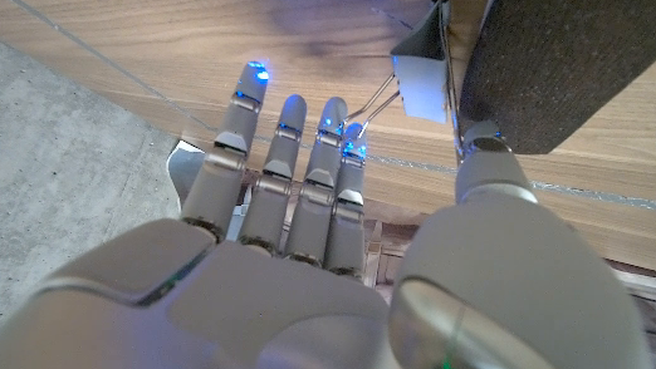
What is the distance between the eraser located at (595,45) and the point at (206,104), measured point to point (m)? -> 0.382 m
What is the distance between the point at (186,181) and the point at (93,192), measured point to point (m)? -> 0.189 m
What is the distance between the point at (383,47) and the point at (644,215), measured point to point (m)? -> 0.295 m
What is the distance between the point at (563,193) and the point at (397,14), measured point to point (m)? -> 0.248 m
